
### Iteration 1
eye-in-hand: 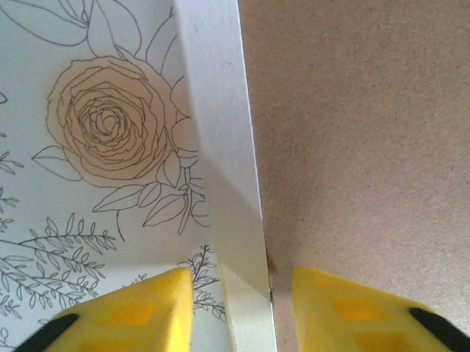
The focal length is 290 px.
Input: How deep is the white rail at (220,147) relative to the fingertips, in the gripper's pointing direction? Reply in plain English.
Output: The along-axis distance from the fingertips to the white rail at (220,147) works out to 1.2 centimetres.
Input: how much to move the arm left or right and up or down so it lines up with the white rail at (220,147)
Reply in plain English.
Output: Getting the TCP in line with the white rail at (220,147) takes 0.7 centimetres to the left and 4.2 centimetres up.

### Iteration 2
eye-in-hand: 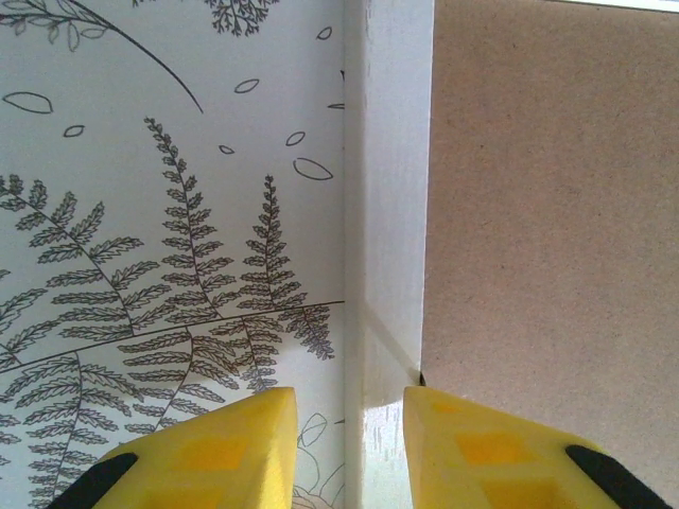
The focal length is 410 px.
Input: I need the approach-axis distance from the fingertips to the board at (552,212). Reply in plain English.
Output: The forward distance from the fingertips along the gripper's pointing direction to the board at (552,212) is 4.0 centimetres.
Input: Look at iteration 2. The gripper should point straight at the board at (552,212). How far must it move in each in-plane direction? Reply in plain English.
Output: The sideways and vertical offset from the gripper's axis to the board at (552,212) is 5.7 centimetres to the right and 3.2 centimetres up.
